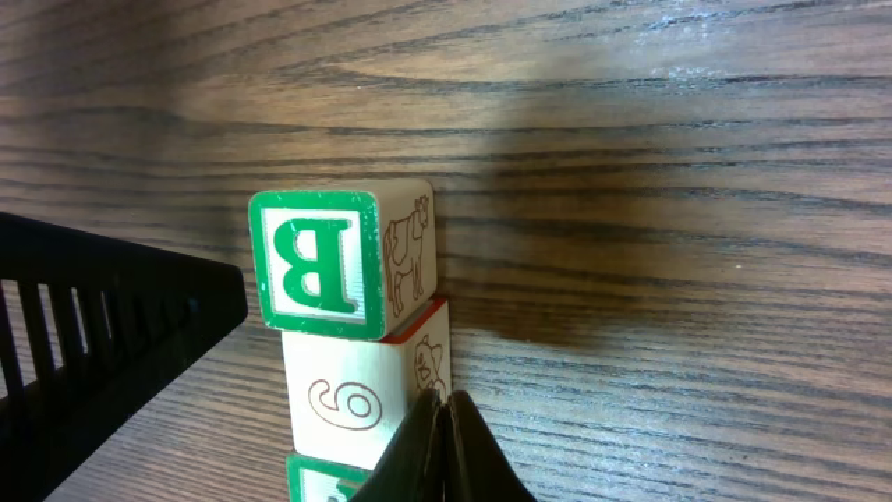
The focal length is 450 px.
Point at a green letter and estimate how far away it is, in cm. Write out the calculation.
Position in the image: (326, 229)
Endpoints: (310, 220), (316, 307)
Size in pixels = sqrt((316 - 310)^2 + (307 - 220)^2) = 87 px
Actual size ≈ 1.8 cm
Depth = focal length * actual size / size in pixels = 450 * 1.8 / 87 = 9.3 cm
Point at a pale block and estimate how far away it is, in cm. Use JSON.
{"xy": [357, 381], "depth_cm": 9.3}
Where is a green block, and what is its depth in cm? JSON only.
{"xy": [324, 481], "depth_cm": 10.1}
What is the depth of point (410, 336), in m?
0.09
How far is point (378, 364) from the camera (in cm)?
9.1
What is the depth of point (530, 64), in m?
0.10
